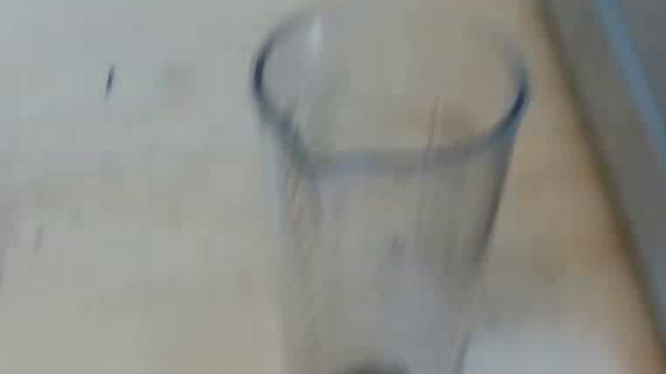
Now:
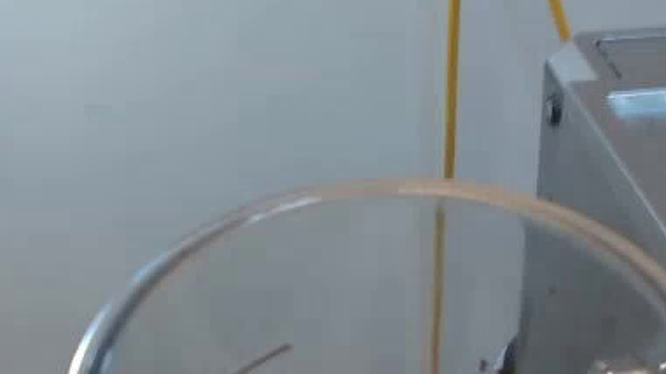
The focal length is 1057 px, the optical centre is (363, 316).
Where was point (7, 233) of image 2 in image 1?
out of view
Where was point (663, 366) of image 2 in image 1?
moved
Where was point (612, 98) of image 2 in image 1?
out of view
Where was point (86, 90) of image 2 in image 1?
out of view
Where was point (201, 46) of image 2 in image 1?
out of view
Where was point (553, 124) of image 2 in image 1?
out of view
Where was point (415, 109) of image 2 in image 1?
out of view
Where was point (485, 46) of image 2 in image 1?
out of view
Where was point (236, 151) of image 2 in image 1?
out of view
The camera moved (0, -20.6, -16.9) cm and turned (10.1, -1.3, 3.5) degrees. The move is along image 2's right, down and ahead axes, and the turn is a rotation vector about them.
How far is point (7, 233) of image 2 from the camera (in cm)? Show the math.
Match in image 1: out of view, so can't triangulate
Depth ≈ 121.8 cm
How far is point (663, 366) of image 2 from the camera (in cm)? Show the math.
Match in image 1: it moved, so can't triangulate
Depth ≈ 9.6 cm
